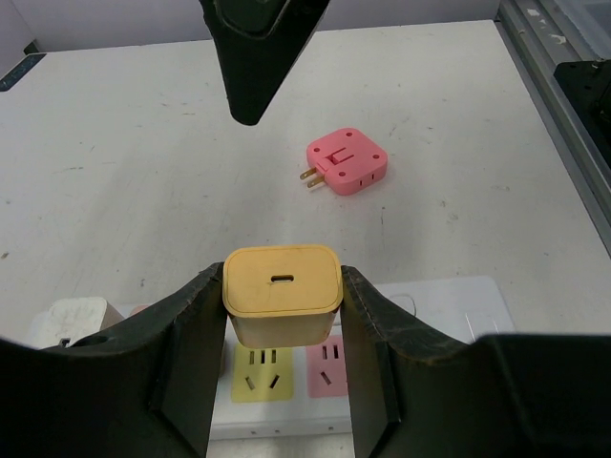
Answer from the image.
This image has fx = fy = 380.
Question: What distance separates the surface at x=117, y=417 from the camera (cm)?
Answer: 6.1 cm

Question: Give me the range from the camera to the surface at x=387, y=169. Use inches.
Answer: 13.3 in

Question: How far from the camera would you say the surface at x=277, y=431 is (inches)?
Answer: 7.9 in

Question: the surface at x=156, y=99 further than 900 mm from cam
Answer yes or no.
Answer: No

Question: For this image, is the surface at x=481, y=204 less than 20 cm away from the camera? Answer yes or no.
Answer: No

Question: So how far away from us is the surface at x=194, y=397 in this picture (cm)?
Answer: 9.7 cm

